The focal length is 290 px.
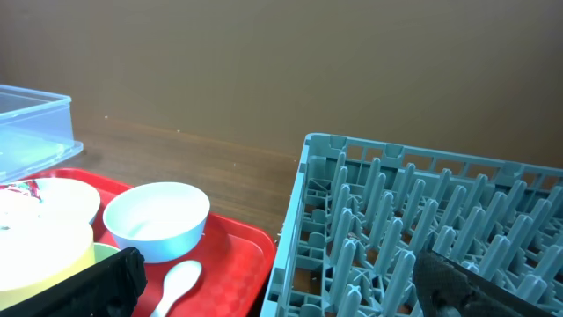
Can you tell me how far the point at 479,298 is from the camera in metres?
0.066

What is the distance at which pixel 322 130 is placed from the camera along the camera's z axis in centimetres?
61.1

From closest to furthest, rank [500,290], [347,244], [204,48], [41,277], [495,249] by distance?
[500,290], [41,277], [347,244], [495,249], [204,48]

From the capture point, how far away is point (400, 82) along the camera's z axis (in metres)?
0.536

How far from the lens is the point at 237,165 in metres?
0.577

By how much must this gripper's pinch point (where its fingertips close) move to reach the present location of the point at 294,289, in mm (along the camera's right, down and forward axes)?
(17, 111, 220)

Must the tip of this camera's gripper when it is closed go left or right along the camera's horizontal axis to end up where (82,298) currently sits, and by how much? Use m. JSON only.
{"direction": "left", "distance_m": 0.046}

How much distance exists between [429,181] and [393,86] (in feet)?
0.635

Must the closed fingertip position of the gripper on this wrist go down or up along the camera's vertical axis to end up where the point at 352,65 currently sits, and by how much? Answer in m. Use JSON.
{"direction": "up", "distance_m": 0.212}

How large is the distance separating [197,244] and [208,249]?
17 mm

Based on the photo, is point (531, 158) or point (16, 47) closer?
point (531, 158)

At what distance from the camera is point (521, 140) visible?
52.2cm

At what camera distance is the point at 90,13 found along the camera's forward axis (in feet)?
2.144

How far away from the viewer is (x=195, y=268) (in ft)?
1.045

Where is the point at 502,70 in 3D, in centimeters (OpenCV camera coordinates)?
(38.8, -15.0, 48.9)

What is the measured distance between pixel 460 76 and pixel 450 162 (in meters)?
0.159

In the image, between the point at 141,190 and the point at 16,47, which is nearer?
the point at 141,190

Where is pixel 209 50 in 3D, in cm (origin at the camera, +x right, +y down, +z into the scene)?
(-14.8, -23.0, 61.1)

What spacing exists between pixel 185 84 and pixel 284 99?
23.8cm

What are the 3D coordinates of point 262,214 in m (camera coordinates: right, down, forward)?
(-0.025, 0.087, 0.437)

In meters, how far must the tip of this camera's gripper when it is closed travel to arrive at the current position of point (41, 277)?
0.203

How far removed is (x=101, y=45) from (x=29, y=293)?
65.6 centimetres

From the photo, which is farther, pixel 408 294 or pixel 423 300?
pixel 408 294

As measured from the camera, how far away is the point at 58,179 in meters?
0.420

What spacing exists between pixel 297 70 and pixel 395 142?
0.246 metres

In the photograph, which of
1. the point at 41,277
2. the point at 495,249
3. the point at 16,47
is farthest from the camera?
the point at 16,47

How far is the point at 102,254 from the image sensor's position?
275 millimetres
